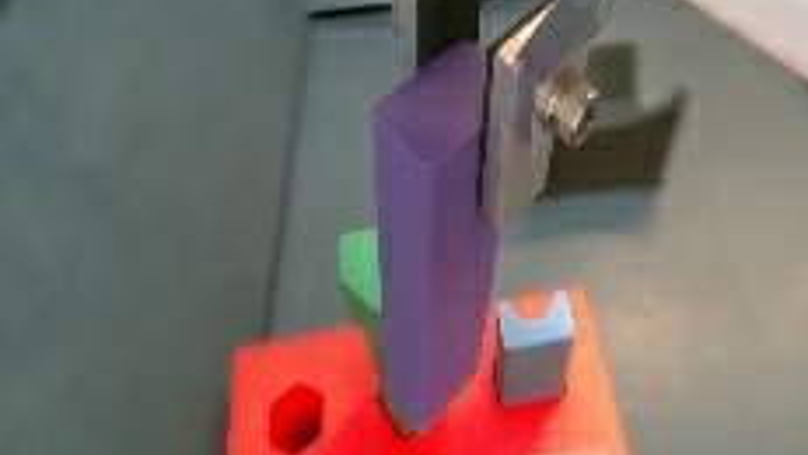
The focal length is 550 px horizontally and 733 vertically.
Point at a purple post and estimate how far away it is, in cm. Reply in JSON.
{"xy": [435, 243], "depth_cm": 13.8}
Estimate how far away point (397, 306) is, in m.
0.169
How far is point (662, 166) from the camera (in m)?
0.451
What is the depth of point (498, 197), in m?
0.132
